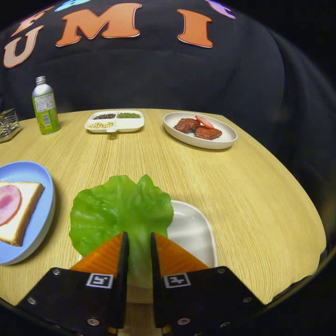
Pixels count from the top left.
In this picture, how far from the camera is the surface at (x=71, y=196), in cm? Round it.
18
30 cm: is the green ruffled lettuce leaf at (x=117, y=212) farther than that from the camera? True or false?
False.
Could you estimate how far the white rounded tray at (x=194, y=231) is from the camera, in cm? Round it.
16
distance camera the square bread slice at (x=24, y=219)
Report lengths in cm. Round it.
11
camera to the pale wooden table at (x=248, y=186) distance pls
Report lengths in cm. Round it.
25
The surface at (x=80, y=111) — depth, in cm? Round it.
52
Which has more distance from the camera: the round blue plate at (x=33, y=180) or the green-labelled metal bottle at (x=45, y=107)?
green-labelled metal bottle
